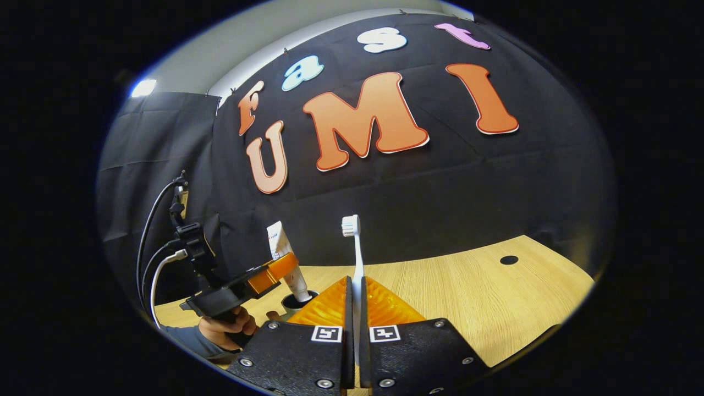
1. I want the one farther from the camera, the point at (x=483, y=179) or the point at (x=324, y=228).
the point at (x=324, y=228)
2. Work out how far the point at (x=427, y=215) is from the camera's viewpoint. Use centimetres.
roughly 46.4 centimetres
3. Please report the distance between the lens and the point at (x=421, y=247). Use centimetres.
roughly 49.6 centimetres
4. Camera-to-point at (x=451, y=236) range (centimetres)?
roughly 45.2 centimetres
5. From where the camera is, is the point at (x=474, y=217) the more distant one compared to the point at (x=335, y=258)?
no
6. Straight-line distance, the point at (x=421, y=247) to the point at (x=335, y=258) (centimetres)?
roughly 31.3 centimetres
